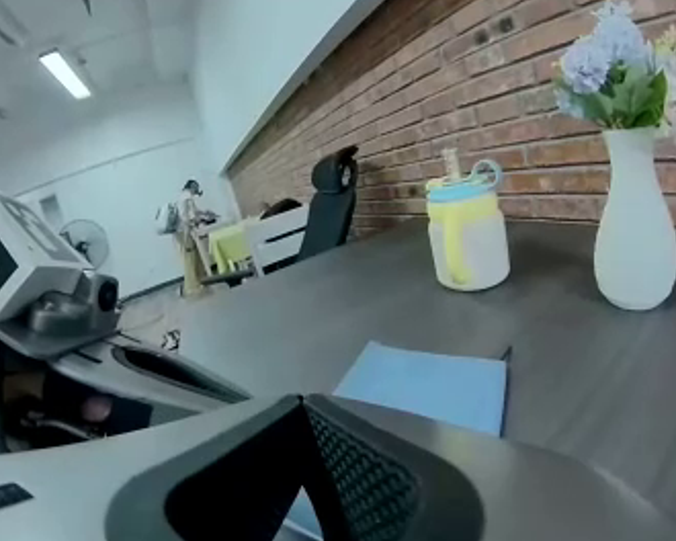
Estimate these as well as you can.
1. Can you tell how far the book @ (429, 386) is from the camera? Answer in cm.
29.5
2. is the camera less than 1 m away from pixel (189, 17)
no
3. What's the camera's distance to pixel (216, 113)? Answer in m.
2.828
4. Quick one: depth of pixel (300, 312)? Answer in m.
0.561
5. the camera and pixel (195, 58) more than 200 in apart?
no
